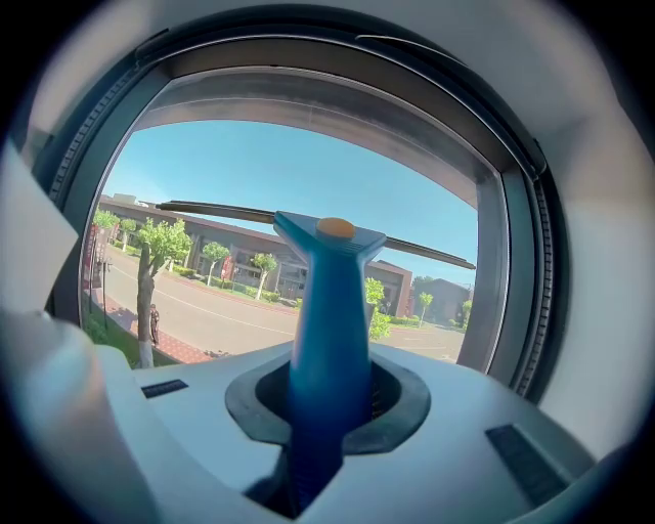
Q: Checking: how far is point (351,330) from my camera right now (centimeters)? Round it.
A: 7 cm.
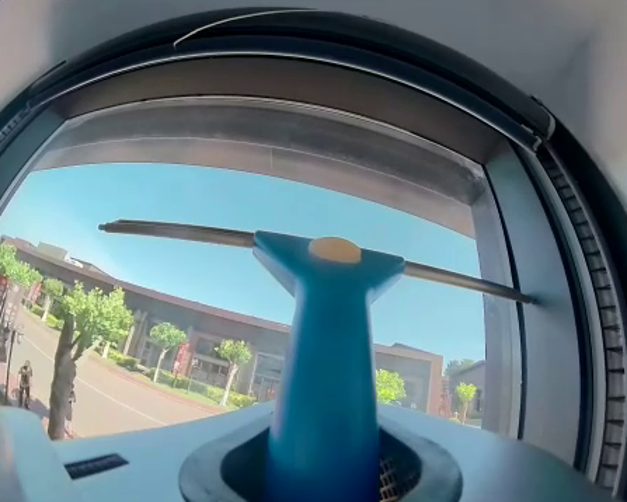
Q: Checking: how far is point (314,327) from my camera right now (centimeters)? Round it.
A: 8 cm.
